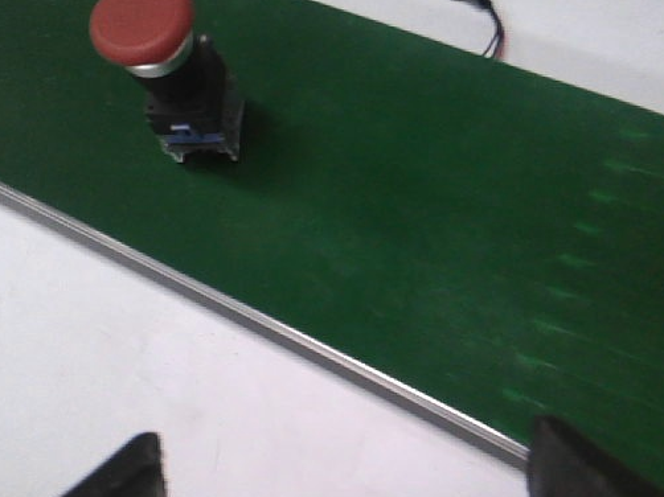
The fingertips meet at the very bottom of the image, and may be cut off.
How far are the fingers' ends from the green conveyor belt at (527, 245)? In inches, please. 6.6 in
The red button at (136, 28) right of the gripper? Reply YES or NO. NO
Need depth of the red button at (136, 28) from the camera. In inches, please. 8.5 in
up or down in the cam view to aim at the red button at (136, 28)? Up
